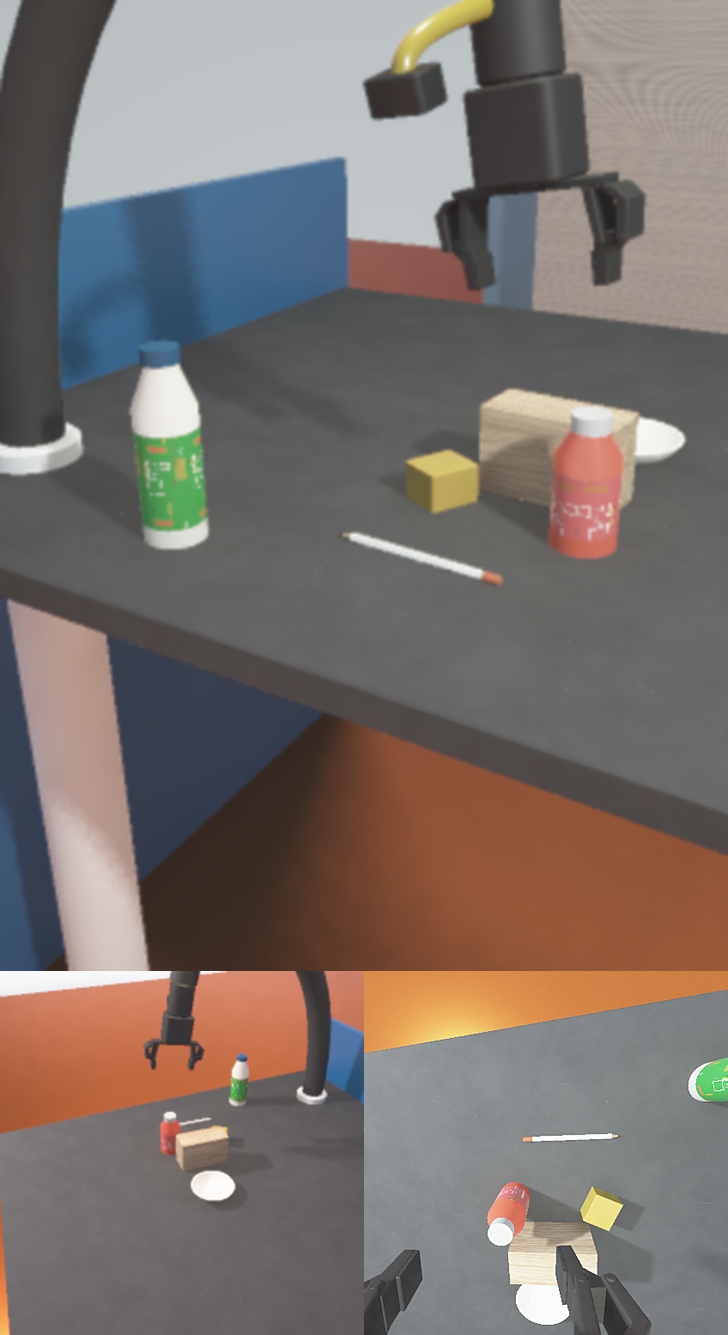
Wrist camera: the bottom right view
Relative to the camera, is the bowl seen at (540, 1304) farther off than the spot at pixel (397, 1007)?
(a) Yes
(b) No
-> b
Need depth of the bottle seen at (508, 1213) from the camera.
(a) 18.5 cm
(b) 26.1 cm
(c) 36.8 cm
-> b
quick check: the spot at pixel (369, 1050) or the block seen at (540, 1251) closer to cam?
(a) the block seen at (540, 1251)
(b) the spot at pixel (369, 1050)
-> a
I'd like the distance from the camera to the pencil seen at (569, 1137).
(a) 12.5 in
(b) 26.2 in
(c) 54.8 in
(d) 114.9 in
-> a
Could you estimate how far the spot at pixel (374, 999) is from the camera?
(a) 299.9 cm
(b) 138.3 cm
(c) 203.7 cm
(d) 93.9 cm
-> d
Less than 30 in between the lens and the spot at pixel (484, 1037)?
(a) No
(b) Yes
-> b
